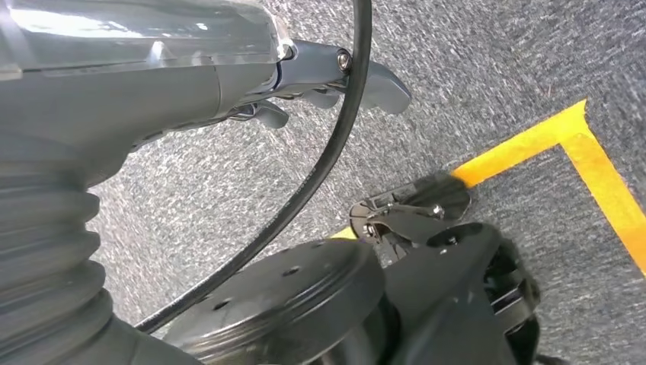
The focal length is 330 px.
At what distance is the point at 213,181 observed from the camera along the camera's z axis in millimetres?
841

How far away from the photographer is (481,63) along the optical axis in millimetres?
564

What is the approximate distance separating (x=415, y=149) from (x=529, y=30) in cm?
26.3

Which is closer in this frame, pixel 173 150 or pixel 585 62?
pixel 585 62

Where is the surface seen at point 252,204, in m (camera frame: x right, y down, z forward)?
(-0.174, 0.047, 0.819)

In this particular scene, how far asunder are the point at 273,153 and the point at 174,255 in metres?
0.47

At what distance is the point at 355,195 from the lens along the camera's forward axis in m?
0.71

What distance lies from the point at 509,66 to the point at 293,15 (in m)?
0.41

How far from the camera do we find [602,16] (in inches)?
19.31

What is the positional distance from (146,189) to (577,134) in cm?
99.9

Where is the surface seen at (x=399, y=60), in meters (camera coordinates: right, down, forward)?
(0.143, -0.233, 0.613)

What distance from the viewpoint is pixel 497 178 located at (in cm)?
59.8

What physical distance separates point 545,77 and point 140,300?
4.062ft

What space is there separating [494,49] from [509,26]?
0.04m

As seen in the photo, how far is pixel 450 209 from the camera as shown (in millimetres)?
622

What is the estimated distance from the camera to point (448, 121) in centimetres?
60.7

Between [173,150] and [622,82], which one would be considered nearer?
[622,82]

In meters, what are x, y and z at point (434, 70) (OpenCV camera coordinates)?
(0.202, -0.208, 0.594)

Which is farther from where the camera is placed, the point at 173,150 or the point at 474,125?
the point at 173,150

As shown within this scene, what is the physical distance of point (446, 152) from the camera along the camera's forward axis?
2.036ft

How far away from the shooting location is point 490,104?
574 millimetres
